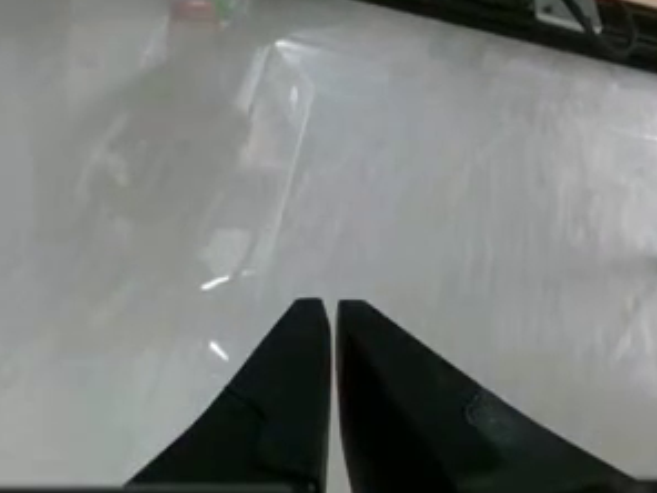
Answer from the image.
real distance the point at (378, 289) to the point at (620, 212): 172 mm
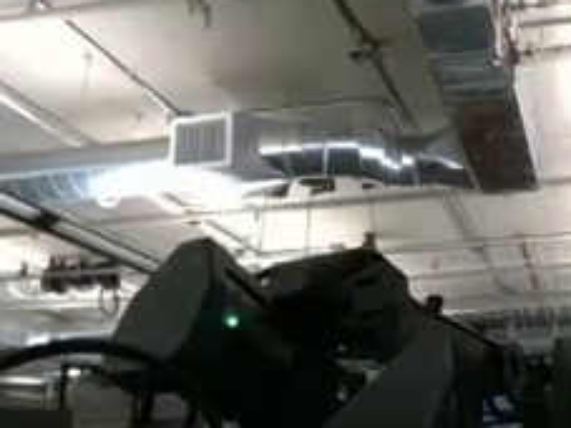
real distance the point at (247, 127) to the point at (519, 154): 1277 mm
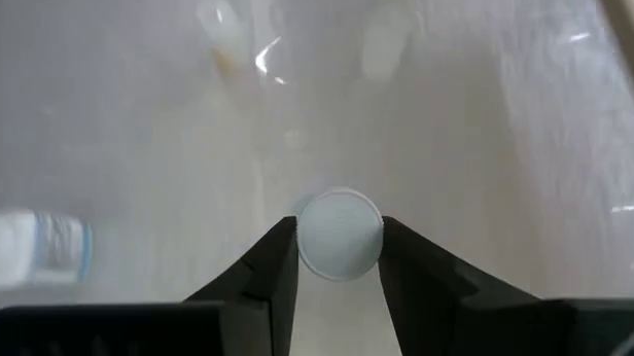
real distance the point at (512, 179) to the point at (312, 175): 161 mm
